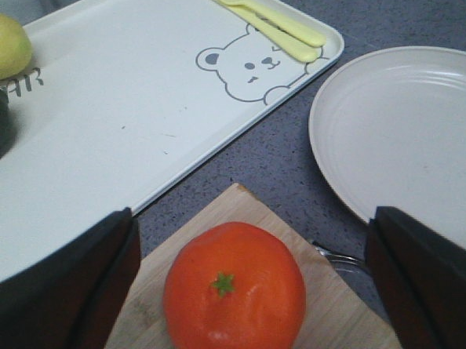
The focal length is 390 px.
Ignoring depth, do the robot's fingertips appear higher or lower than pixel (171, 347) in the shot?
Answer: Higher.
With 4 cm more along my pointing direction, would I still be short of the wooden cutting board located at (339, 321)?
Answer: Yes.
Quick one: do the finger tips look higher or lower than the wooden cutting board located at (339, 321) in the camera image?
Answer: Higher.
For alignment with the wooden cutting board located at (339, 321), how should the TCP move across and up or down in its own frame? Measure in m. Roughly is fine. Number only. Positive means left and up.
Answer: [-0.05, -0.10]
